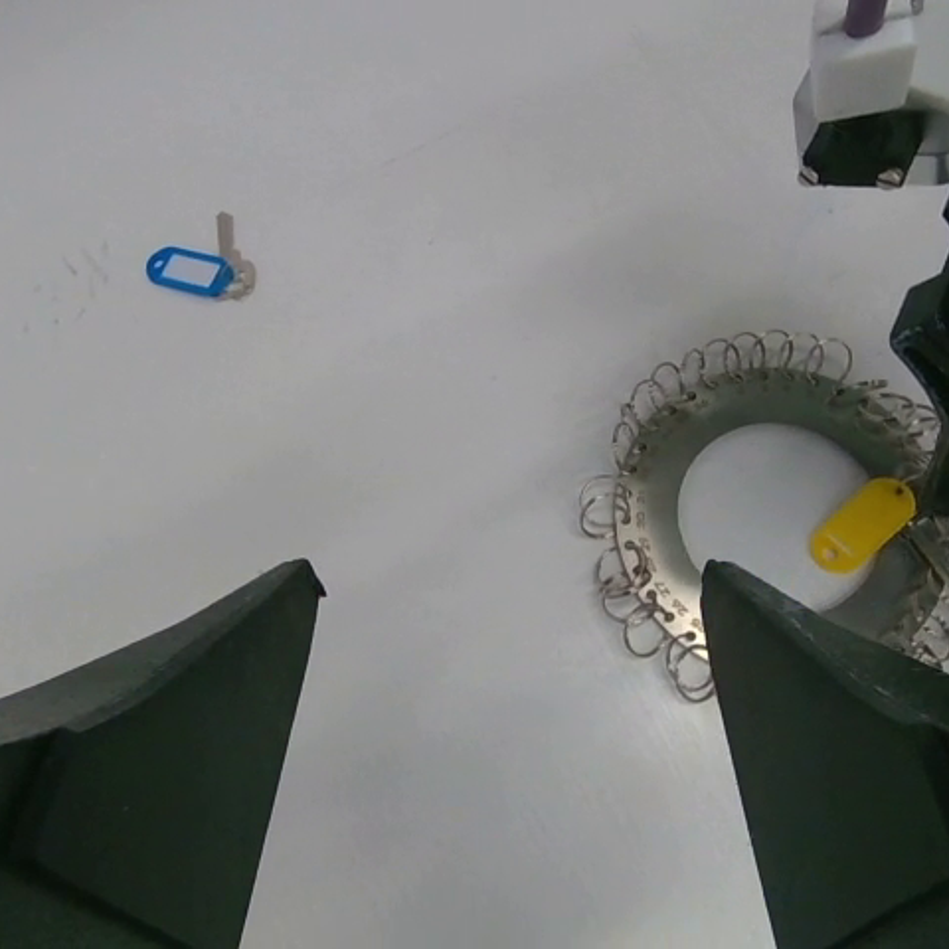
[request] Splitting the image with a vertical line between the blue tag at (204, 275) and the yellow tag at (880, 509), is the blue tag at (204, 275) in the left or right part?
[reply] left
[request] If the wrist camera rolled 180 degrees about its lens axis, on which side of the yellow tag at (880, 509) would the blue tag at (204, 275) appear, right or left?
[reply] right
[request] If the items were listed from top to bottom as they appear in the image, would the yellow tag at (880, 509) come after the blue tag at (204, 275)?
[reply] yes
